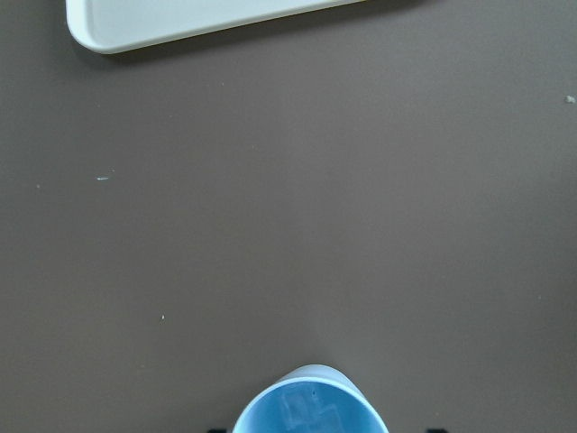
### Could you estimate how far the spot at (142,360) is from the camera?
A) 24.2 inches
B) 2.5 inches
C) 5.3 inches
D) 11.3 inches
D

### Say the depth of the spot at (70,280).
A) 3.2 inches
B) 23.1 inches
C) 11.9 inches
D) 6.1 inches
C

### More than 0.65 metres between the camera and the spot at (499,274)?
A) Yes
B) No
B

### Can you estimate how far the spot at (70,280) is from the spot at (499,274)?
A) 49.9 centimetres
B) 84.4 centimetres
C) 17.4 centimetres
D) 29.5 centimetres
D

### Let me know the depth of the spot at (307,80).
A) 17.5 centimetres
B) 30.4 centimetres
B

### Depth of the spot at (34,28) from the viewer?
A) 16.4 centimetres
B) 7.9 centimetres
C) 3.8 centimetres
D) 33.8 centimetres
D

